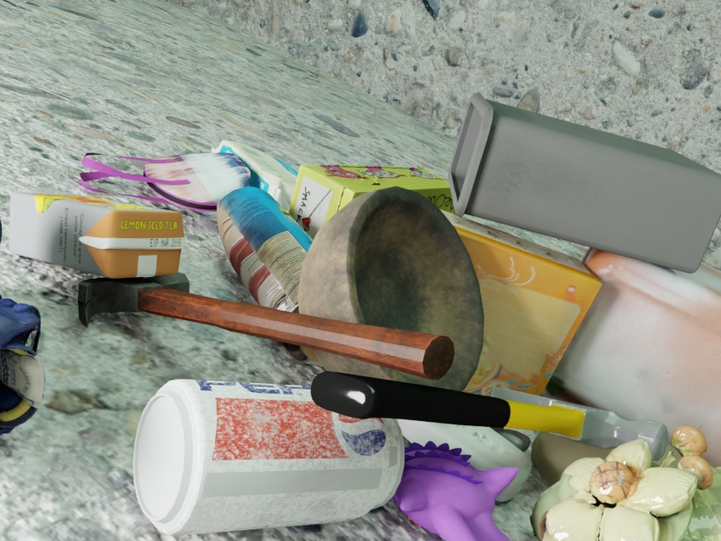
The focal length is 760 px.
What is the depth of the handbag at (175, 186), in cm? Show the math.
Edges: (80, 182), (250, 182)
True span across the view ≈ 18.5 cm
Apparent span = 250 − 80 = 170 px
Distance = focal length × true span ÷ apparent span = 760 × 18.5 ÷ 170 = 82.7 cm
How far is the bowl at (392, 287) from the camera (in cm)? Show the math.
Edges: (393, 187), (393, 380)
True span across the view ≈ 14.5 cm
Apparent span = 380 − 187 = 193 px
Distance = focal length × true span ÷ apparent span = 760 × 14.5 ÷ 193 = 57.1 cm
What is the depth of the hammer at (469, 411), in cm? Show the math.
Edges: (311, 386), (667, 436)
True span across the view ≈ 23.1 cm
Apparent span = √((667 − 311)² + (436 − 386)²) = 359 px
Distance = focal length × true span ÷ apparent span = 760 × 23.1 ÷ 359 = 48.9 cm
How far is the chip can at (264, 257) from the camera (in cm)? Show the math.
Edges: (217, 205), (298, 306)
True span across the view ≈ 11.9 cm
Apparent span = √((298 − 217)² + (306 − 205)²) = 129 px
Distance = focal length × true span ÷ apparent span = 760 × 11.9 ÷ 129 = 70.1 cm
